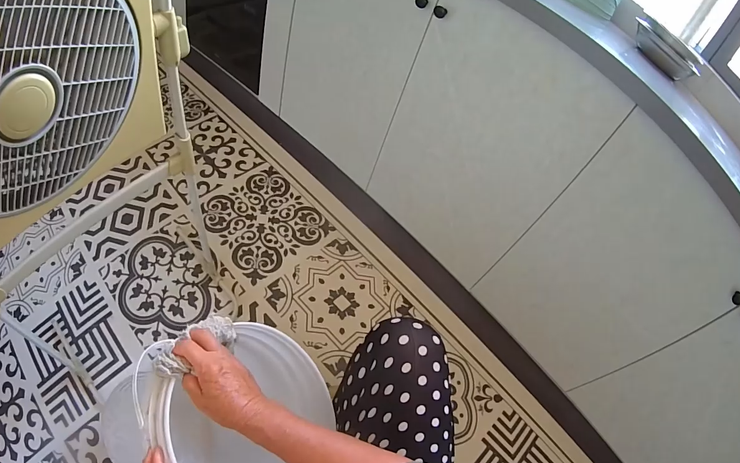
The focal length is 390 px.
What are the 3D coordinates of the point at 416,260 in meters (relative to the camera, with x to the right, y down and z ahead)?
(0.134, 0.083, 1.108)

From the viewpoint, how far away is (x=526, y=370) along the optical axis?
0.968m

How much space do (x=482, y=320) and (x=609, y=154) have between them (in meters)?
0.603

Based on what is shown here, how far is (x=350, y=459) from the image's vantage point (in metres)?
0.333

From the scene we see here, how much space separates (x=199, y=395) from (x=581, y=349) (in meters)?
0.881

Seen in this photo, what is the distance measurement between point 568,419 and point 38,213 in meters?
1.672

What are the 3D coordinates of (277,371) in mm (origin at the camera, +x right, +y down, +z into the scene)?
(-158, 236, 609)

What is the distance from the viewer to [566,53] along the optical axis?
1.825 feet

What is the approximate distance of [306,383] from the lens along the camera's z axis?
1.916 feet

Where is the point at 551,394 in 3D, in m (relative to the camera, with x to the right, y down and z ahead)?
(0.527, 0.447, 0.937)

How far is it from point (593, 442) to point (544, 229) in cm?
67.5

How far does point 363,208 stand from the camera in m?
1.172

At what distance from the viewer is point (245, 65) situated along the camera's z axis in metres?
1.279

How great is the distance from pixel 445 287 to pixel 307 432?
0.776 metres

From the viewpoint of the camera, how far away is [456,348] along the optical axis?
1.009 m

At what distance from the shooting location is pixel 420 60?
0.803 m

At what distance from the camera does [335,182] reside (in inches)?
47.49

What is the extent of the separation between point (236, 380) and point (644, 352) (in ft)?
2.917
